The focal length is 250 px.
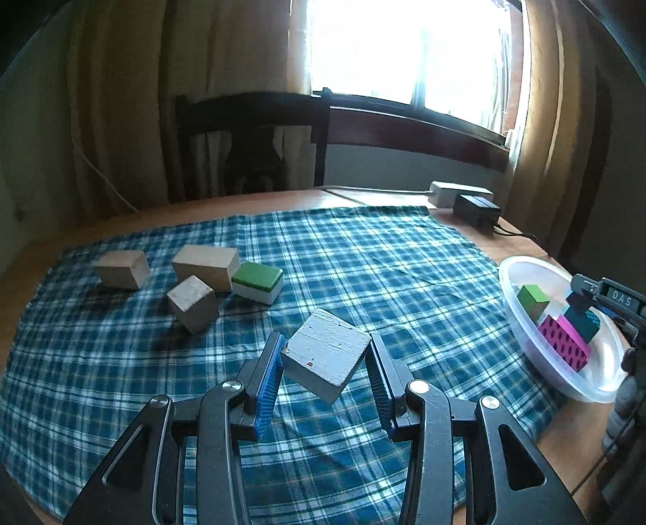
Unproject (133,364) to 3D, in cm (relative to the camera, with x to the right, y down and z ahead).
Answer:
(-14.5, 6.9, 14.0)

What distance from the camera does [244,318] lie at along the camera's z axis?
192 mm

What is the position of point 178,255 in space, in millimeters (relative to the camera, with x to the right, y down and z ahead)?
(-137, -18, 206)

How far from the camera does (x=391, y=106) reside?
0.71 meters

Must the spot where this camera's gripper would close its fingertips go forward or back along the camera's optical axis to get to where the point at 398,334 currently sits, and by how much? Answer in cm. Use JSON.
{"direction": "forward", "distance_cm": 5.7}

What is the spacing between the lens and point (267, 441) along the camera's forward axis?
11.7 cm

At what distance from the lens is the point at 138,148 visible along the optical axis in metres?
0.44

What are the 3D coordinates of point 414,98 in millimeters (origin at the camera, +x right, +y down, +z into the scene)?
(333, -640, 696)

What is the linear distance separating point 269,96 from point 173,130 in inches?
10.06

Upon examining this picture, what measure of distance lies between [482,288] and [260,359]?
0.26 metres

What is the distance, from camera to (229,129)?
0.52 m

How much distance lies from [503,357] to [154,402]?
241 mm

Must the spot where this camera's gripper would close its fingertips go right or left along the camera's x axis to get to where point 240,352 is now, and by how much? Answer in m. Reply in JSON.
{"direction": "left", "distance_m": 0.059}

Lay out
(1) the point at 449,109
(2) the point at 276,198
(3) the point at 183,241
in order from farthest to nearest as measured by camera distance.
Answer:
(1) the point at 449,109, (2) the point at 276,198, (3) the point at 183,241

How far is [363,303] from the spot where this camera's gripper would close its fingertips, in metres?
0.09

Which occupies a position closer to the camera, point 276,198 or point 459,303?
point 459,303

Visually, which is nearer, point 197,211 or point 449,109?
point 197,211

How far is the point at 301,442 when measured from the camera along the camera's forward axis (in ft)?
0.39

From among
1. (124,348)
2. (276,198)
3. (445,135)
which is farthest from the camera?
(445,135)

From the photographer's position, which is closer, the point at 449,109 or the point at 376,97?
the point at 376,97

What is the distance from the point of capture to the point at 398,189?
0.77 meters

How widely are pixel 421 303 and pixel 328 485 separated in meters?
0.17

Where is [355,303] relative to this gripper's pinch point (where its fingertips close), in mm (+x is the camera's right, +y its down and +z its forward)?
(28, -9, 83)

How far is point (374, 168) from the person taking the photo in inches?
28.12

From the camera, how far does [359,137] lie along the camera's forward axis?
2.130ft

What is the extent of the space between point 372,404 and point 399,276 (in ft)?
0.47

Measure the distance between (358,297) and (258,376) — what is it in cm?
14.9
